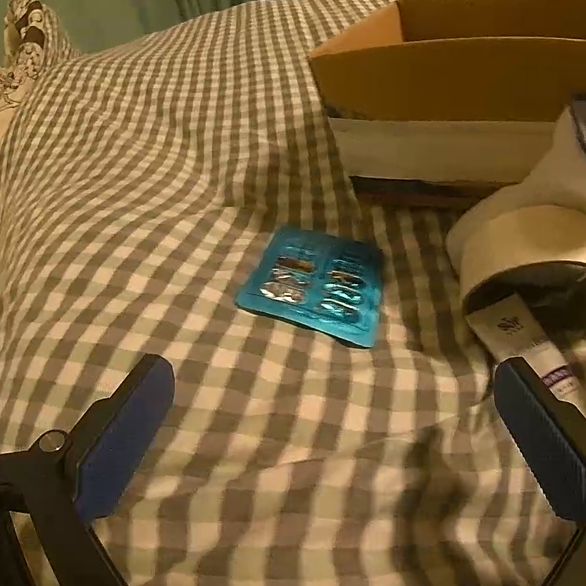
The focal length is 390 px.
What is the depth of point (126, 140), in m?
0.332
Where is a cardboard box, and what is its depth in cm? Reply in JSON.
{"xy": [500, 68], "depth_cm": 16.4}
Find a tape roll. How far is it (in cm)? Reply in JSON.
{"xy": [531, 251], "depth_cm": 14.5}
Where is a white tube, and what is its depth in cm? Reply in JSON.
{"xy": [526, 340], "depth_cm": 16.5}
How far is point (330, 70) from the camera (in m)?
0.208
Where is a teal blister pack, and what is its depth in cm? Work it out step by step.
Pixel: (317, 290)
Opposite edges: (260, 261), (380, 302)
Span in the image = √((380 − 260)² + (302 − 261)²) = 127 px
Actual span ≈ 6.9 cm
Distance from the camera = focal length × actual span ÷ span in the image = 390 × 6.9 ÷ 127 = 21.2 cm
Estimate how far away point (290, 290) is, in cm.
19.5
